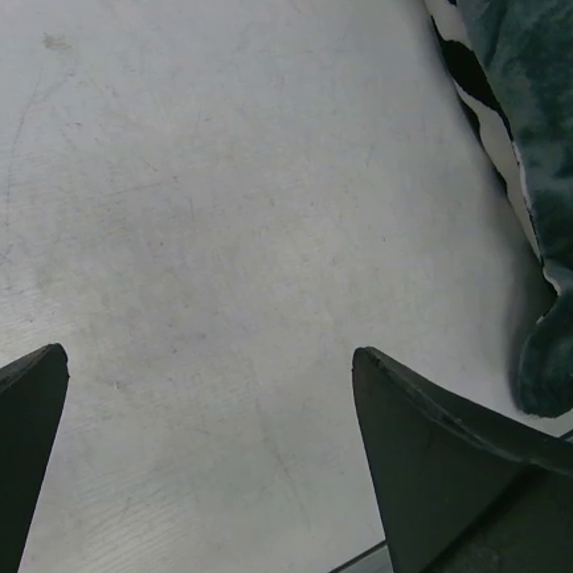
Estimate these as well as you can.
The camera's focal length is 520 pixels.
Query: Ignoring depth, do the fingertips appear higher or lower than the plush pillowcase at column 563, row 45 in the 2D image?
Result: lower
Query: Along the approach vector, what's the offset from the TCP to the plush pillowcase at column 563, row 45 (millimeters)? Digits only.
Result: 328
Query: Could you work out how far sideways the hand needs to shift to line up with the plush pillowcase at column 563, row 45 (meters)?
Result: right 0.260
